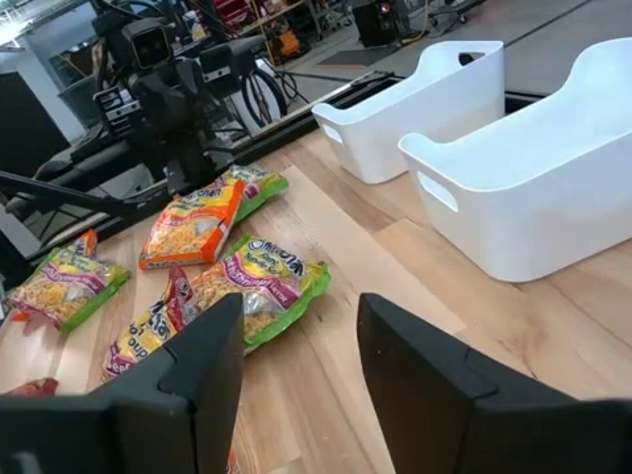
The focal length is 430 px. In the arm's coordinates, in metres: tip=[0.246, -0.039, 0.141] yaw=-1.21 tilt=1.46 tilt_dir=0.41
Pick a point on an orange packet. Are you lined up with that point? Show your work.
Orange packet: pixel (191, 229)
Going straight down, the gripper lands: below the picture
Offset right in the picture ≈ -0.159 m
Offset up in the picture ≈ 0.390 m
Picture right, in the arm's axes = (cos(yaw), sin(yaw)) = (cos(-1.21), sin(-1.21)) = (0.353, -0.936)
Picture up, in the arm's axes = (-sin(yaw), cos(yaw)) = (0.936, 0.353)
Move = offset right × picture right + offset up × picture up = -0.159 × (0.353, -0.936) + 0.390 × (0.936, 0.353) = (0.309, 0.286) m
New position = tip + move = (0.246, -0.039) + (0.309, 0.286) = (0.555, 0.247) m
Distance to move = √(0.309² + 0.286²) = 0.421 m
Lined up (within 0.02 m)? 0.421 ≥ 0.02, so no
